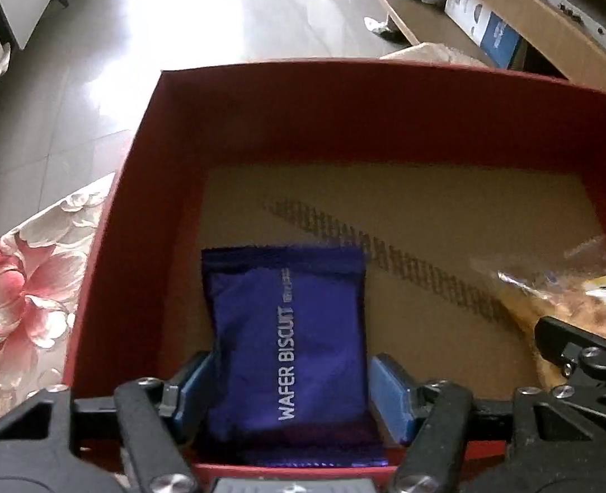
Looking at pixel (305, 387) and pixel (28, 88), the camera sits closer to pixel (305, 387).
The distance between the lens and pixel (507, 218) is 21.7 cm.
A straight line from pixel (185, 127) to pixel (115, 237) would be 8.9 cm long.
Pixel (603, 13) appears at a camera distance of 31.7 cm.
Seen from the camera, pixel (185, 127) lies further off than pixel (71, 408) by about 12.9 cm.
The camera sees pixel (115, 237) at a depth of 14.4 cm.
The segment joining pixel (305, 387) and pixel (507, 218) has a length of 14.8 cm.
